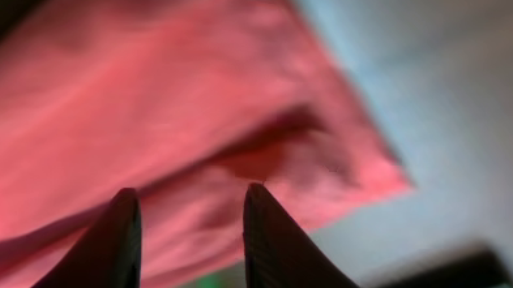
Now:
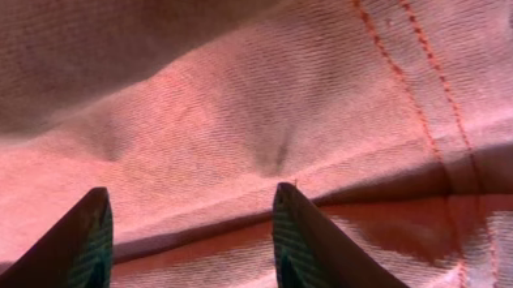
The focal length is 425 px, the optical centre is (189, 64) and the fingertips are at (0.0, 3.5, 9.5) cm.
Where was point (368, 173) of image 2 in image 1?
[232, 135]
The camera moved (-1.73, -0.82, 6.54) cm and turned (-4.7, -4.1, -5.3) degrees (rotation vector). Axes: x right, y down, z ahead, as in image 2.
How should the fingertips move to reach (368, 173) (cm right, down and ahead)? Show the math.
Same point in image 1: (232, 135)
Lens distortion: small
Corrected for the turn = (232, 135) rotated by (4.7, 4.1, 5.3) degrees = (257, 105)
Shift in x = 257 − 368 = -111 px
Pixels from centre = 257 − 189 = 68 px
Depth = (focal length × move right − pixels from centre × move ahead) ÷ shift = (425 × (-1.73) − 68 × 6.54) ÷ (-111) = (-735.25 − 444.72) ÷ (-111) = -1179.97 ÷ (-111) = 10.6 cm
Right of the camera = (x − centre x) × depth ÷ focal length = (368 − 189) × 10.6 ÷ 425 = 4.5 cm
Down from the camera = (y − centre y) × depth ÷ focal length = (173 − 64) × 10.6 ÷ 425 = 2.7 cm
From the fingertips = (right, down, depth) − fingertips = (4.5, 2.7, 10.6) − (0.0, 3.5, 9.5) = (4.5, -0.8, 1.1) cm
If I closed now, would that point be between the fingertips? maybe
